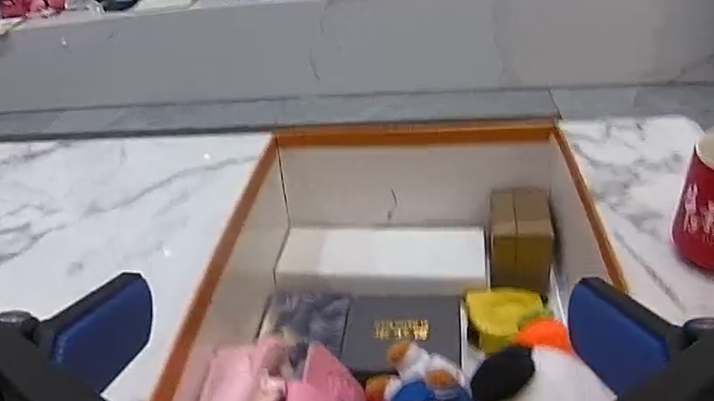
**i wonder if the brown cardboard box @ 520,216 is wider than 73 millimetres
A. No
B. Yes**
A

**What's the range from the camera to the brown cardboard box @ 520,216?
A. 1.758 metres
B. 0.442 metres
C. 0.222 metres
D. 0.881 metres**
B

